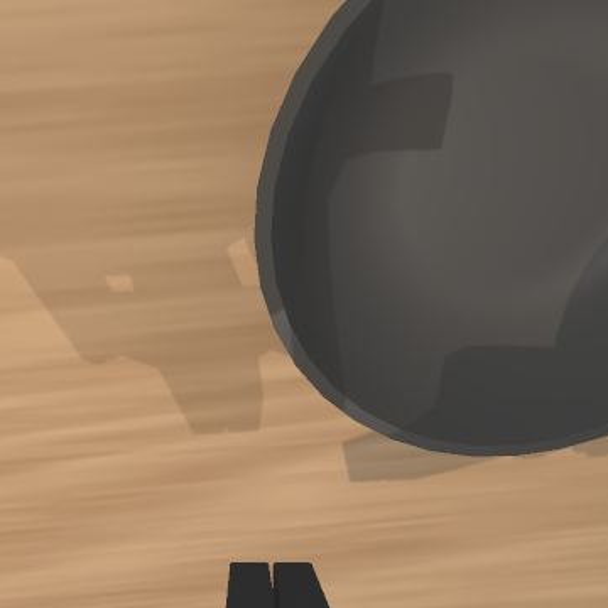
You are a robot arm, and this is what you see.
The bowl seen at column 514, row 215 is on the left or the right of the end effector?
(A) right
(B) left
(A) right
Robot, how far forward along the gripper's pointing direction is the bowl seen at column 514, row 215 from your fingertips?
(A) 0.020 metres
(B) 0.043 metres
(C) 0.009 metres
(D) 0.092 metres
(A) 0.020 metres
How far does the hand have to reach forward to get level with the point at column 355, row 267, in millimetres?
19 millimetres
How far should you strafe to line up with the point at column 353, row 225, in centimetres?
right by 1.8 centimetres
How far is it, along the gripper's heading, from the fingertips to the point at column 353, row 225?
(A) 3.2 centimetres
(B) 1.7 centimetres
(B) 1.7 centimetres
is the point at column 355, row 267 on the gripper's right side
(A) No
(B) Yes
(B) Yes
